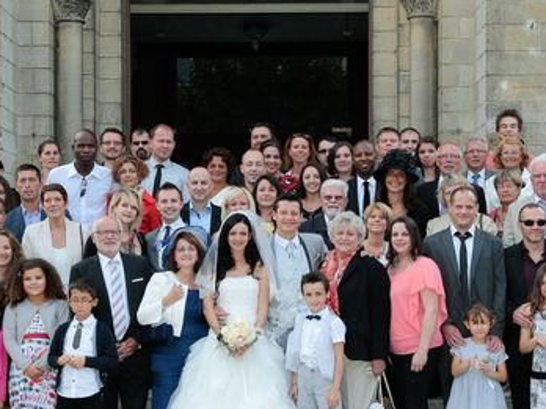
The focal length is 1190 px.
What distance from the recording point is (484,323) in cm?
799

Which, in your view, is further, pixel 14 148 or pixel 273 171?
pixel 14 148

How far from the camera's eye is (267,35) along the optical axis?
2229 centimetres

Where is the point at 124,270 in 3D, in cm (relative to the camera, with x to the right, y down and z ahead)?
(-104, 46, 830)

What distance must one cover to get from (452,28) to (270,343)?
7.02 metres

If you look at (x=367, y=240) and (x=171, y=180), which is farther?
(x=171, y=180)

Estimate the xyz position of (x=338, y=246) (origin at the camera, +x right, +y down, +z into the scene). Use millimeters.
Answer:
(447, 291, 8162)

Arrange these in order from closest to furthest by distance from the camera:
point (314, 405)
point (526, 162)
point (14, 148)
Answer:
point (314, 405) < point (526, 162) < point (14, 148)

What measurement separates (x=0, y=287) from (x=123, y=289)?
88 cm

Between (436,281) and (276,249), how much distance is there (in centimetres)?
117

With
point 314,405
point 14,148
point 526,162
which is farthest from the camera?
point 14,148

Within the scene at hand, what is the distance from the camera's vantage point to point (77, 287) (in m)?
7.91

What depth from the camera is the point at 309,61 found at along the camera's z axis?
23903mm

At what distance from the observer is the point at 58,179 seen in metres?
10.00

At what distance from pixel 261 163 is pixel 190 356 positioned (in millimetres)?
2034

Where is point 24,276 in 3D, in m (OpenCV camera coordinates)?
(-1.71, 0.50, 8.15)

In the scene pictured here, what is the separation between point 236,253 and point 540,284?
209 centimetres

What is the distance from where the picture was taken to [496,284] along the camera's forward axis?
8238mm

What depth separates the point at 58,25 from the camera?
14.4 metres

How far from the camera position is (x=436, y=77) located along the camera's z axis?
14.3 metres

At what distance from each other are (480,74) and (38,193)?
5721 millimetres

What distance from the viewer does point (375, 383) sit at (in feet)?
27.0
